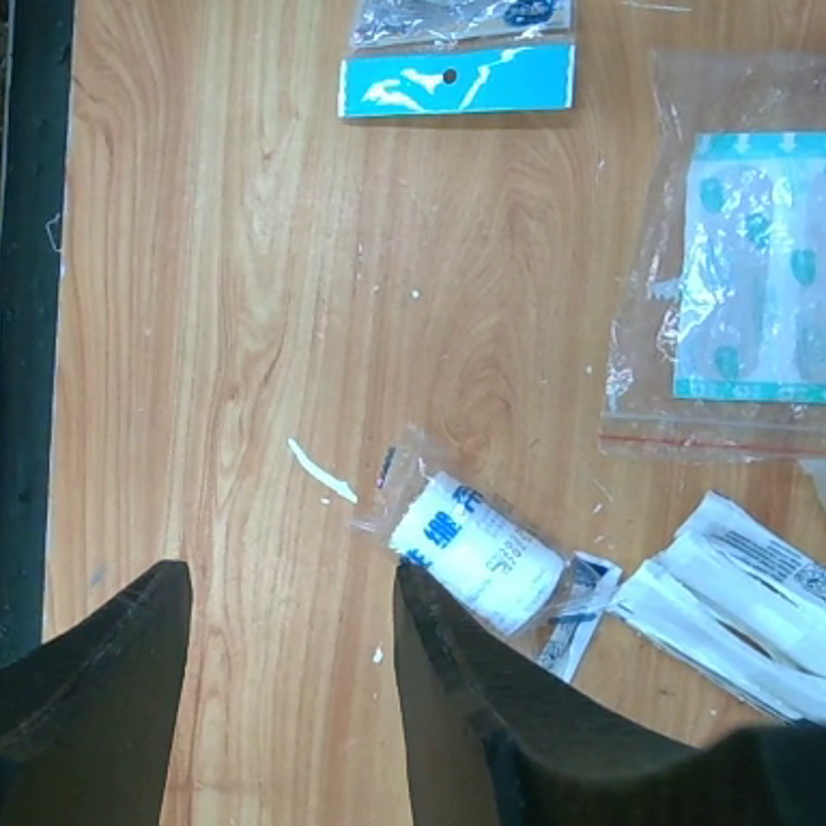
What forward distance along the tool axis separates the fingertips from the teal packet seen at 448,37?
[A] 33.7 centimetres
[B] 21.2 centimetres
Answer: [B] 21.2 centimetres
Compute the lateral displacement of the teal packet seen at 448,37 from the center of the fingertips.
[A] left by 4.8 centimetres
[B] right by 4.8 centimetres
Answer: [B] right by 4.8 centimetres
